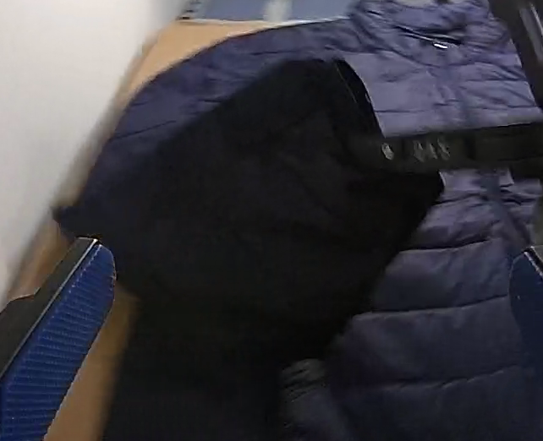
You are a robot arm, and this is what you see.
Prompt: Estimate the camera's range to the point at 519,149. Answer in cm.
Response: Approx. 20.4 cm

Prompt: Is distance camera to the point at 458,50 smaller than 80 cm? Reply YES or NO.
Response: YES

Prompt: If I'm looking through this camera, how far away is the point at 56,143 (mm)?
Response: Approx. 467 mm

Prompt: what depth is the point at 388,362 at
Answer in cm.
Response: Approx. 32.8 cm

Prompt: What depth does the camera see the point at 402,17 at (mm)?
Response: Approx. 658 mm

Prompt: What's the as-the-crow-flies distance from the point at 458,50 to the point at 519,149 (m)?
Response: Approx. 0.472 m

